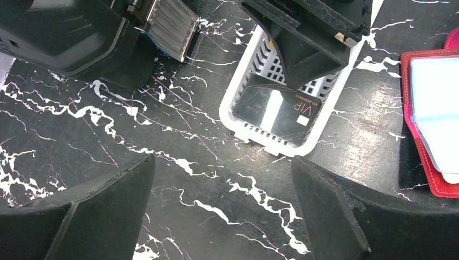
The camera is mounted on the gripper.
which way from the red card holder seen at (445, 189) is the gripper in the image, left or right? Answer: left
is the robot's hand on the left or right of the dark card seen at (273, 106) in this shot? Answer: left
From what you can see on screen, is the dark card seen at (273, 106) up or down from the red card holder seen at (445, 189)? Answer: up
